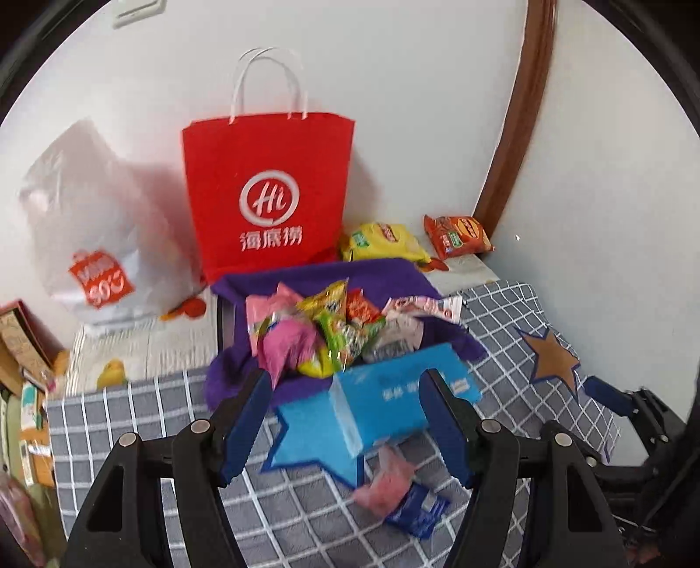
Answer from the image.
Prompt: Can you tell how far the surface at [162, 270] is from the camera? Use m. Number only.
Response: 0.322

Prompt: Let me check the distance from the surface at [541, 257] to the surface at [403, 217]. Use m. Number only.
Response: 0.376

Prompt: Need the camera-distance difference: the surface at [541, 257] minus the surface at [276, 374]. Use m. Number only.
Response: 0.278

Prompt: The surface at [396, 328] — depth? Use m. Number only.
Response: 0.368

Prompt: From the camera, how far is the surface at [403, 217]? Use m. Number only.
Response: 0.607

